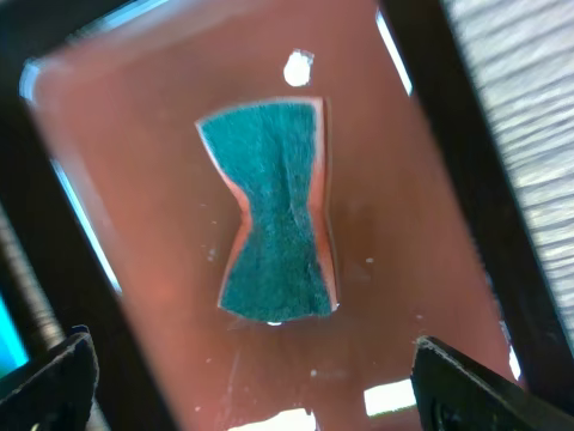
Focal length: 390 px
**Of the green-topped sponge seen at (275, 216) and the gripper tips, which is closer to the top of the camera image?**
The green-topped sponge seen at (275, 216) is nearer the top of the camera image than the gripper tips.

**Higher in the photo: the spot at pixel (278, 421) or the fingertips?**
In the photo, the fingertips appear higher than the spot at pixel (278, 421).

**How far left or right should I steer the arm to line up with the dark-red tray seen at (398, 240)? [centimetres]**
6.8 centimetres right, more or less.

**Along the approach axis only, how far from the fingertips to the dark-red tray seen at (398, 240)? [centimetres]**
8.8 centimetres in the pointing direction.

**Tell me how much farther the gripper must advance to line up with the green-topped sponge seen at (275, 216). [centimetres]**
7.0 centimetres from the fingertips.

